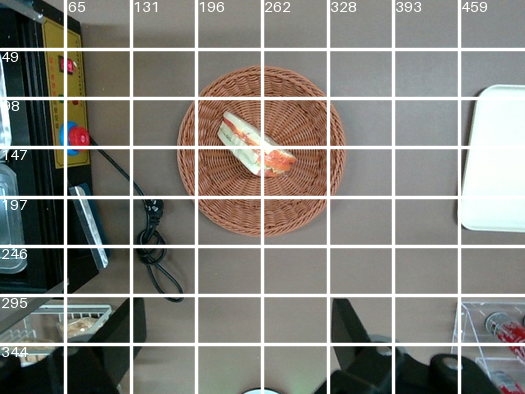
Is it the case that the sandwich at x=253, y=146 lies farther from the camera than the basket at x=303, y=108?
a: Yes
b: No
b: No
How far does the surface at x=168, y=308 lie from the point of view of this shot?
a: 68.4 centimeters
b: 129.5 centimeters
a: 68.4 centimeters
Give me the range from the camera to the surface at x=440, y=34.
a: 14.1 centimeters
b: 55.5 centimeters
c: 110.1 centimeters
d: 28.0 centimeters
b: 55.5 centimeters
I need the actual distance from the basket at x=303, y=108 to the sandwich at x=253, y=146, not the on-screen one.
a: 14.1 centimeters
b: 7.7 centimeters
a: 14.1 centimeters
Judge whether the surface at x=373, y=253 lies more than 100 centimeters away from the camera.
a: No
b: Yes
a: No
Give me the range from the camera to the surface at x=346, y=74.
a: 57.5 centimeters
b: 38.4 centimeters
a: 57.5 centimeters
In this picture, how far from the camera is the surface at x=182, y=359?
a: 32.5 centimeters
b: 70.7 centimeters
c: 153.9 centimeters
b: 70.7 centimeters
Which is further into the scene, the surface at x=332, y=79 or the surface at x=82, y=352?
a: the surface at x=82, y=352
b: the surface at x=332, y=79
b: the surface at x=332, y=79
